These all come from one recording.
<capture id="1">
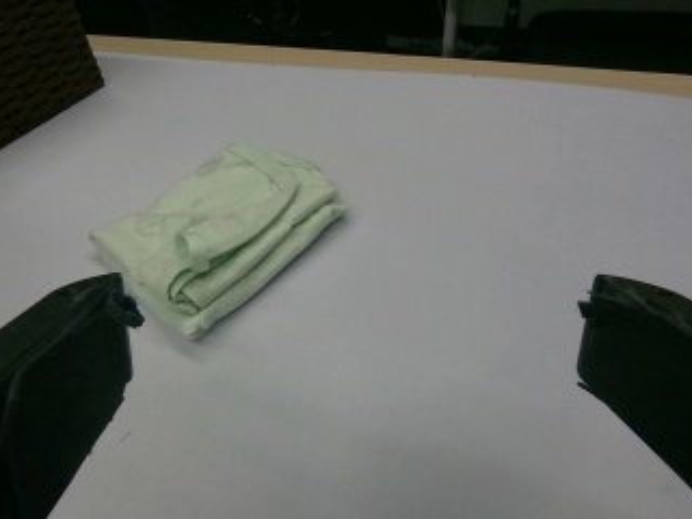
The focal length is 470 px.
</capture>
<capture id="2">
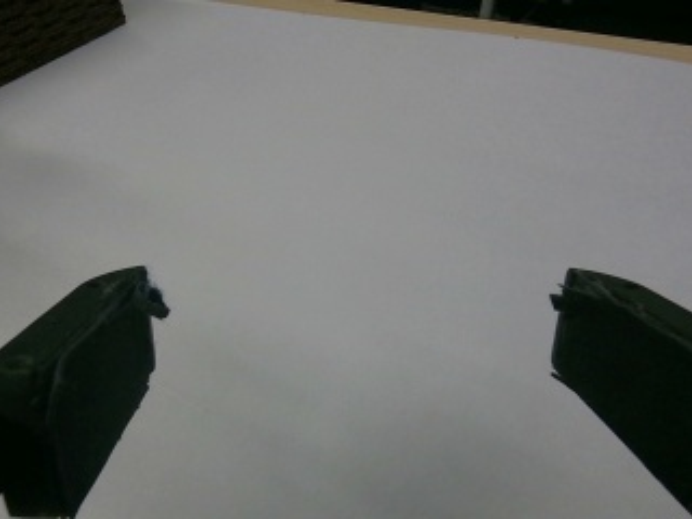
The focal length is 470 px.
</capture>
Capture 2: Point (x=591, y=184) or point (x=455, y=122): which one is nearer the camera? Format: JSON {"estimate": "point (x=591, y=184)"}
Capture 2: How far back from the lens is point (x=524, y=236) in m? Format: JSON {"estimate_m": 0.244}
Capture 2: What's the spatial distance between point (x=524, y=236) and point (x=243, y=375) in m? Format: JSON {"estimate_m": 0.154}
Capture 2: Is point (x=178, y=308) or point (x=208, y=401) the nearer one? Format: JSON {"estimate": "point (x=208, y=401)"}
